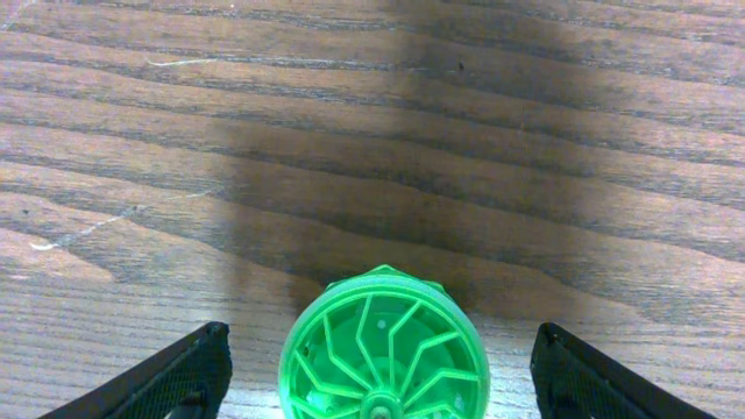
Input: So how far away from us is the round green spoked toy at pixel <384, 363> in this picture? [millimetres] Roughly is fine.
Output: 84 mm.
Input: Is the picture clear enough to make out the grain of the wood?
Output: Yes, the image is reasonably sharp and the wood grain shows clearly, even where a soft shadow falls across it.
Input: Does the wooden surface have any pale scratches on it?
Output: Yes, on the left side.
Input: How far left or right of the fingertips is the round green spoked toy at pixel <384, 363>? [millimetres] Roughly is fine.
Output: Right: 3 mm.
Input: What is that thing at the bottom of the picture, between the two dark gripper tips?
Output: It is a round, bright green plastic-looking object with thin spokes inside its rim.
